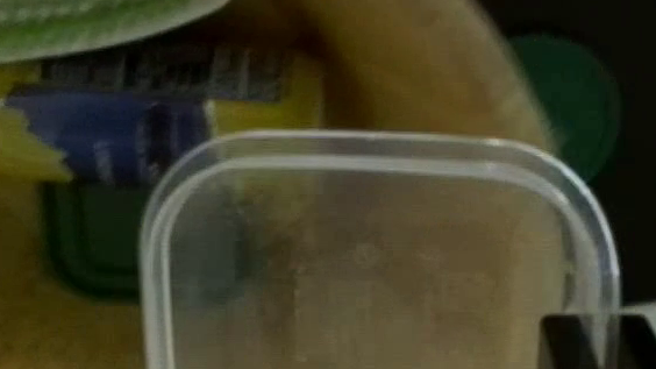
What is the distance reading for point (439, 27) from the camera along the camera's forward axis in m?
0.209

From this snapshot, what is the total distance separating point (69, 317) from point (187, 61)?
15.2cm

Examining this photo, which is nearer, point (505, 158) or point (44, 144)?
point (505, 158)

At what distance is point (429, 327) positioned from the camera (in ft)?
0.629

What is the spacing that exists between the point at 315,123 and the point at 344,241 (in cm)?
13.8

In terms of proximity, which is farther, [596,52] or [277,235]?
[596,52]

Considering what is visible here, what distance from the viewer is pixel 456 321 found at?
0.190 m

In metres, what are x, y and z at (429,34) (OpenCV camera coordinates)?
(0.025, -0.036, 0.213)

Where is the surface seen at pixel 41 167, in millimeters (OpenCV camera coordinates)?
(-103, -5, 330)

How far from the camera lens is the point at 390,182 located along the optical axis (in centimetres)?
18.1

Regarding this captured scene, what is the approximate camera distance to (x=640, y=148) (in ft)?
1.305

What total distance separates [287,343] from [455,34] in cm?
8.4

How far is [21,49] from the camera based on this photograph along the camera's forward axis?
11.86 inches

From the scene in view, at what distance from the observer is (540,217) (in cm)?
17.4

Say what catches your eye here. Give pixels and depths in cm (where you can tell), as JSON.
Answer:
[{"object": "yellow can", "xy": [112, 120], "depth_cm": 31.5}, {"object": "clear plastic bowl", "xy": [371, 325]}, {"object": "scrub brush", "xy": [57, 0], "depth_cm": 28.6}]

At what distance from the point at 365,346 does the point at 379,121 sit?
5.54 inches

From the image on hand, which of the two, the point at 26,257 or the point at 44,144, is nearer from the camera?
the point at 44,144

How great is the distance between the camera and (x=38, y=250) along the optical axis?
1.347 ft
